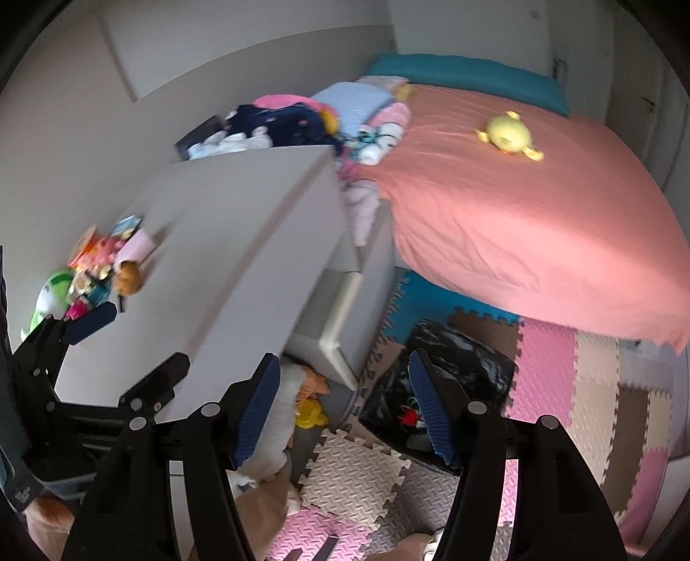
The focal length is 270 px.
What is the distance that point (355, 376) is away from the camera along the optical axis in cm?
81.9

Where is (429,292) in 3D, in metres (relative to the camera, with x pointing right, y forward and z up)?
(0.343, 1.018, -0.008)

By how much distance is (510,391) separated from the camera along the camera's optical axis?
728 millimetres

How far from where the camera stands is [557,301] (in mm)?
685

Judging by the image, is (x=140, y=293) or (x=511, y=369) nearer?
(x=140, y=293)

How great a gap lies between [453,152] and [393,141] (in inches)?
8.26

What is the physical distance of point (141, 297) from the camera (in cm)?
26.3

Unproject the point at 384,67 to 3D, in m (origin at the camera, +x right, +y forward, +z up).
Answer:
(0.271, 1.280, 1.470)

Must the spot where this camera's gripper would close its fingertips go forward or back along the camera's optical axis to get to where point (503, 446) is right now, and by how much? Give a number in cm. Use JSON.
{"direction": "back", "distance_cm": 7.3}

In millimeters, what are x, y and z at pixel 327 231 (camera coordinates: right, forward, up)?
(-25, 429, 96)

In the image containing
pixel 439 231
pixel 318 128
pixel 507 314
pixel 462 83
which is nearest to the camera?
pixel 318 128

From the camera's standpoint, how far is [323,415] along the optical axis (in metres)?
0.826

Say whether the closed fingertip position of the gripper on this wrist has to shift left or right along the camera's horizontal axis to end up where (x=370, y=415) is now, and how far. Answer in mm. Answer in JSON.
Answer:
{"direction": "right", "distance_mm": 67}

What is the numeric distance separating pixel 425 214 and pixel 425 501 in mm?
880

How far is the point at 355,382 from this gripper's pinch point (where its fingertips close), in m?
0.752

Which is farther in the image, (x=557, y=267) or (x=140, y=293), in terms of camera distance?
(x=557, y=267)

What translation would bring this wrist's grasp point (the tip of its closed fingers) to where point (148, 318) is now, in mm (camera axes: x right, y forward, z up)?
(-221, 111, 5)

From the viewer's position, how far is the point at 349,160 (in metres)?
0.695

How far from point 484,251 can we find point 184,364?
781mm

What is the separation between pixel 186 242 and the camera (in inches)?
11.76

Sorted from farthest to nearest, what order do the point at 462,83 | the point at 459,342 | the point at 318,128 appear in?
1. the point at 462,83
2. the point at 459,342
3. the point at 318,128

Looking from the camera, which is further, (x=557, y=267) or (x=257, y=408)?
(x=557, y=267)

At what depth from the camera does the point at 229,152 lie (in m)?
0.485

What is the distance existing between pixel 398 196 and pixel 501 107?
40.61 inches

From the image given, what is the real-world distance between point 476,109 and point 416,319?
1075 millimetres

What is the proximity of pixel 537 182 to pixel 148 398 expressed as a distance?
0.988 m

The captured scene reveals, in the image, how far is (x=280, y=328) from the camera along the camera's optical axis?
1.187 feet
